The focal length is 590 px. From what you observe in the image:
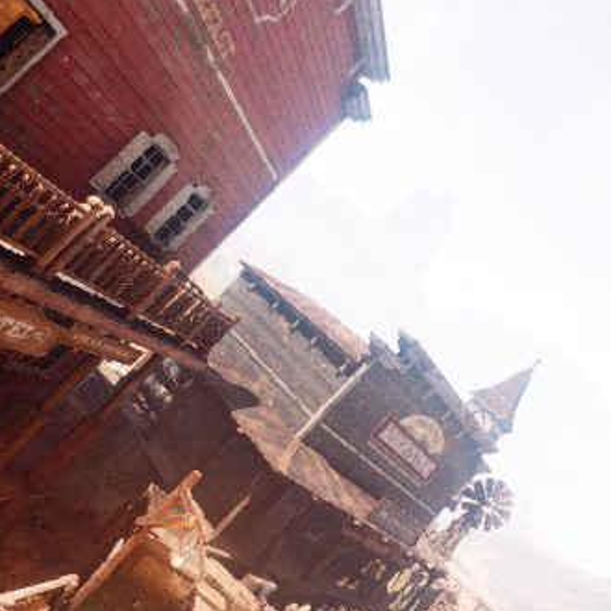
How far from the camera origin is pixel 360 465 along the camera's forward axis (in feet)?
65.0

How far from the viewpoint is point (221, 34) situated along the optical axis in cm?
1166

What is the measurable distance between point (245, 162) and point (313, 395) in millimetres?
7252

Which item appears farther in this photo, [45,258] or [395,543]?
[395,543]

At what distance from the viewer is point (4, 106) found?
973 cm

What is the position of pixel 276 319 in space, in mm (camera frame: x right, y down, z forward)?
(-855, 617, 21294)

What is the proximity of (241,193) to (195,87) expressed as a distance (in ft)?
12.0

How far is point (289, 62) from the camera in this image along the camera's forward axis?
44.1ft

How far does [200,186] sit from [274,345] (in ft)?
25.5

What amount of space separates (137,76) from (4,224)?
5.17 metres

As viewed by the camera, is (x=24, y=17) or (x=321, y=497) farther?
(x=321, y=497)

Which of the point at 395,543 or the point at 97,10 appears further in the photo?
the point at 395,543

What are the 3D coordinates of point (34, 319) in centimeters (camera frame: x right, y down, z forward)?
(-317, 24, 777)

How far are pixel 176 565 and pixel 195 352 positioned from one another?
13.0ft

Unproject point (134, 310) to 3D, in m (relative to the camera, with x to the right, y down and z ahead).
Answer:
(-2.44, 0.15, 9.35)

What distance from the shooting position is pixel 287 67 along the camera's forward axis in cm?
1353

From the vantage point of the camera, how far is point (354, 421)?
18.7 metres

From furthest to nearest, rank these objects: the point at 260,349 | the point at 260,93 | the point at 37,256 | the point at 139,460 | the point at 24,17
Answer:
the point at 260,349 → the point at 139,460 → the point at 260,93 → the point at 24,17 → the point at 37,256

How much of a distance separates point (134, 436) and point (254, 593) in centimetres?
618

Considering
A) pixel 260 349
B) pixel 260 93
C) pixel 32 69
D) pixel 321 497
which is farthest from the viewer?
pixel 260 349

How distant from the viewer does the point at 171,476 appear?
17.5m

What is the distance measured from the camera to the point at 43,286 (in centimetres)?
745

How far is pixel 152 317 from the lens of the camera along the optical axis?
991cm
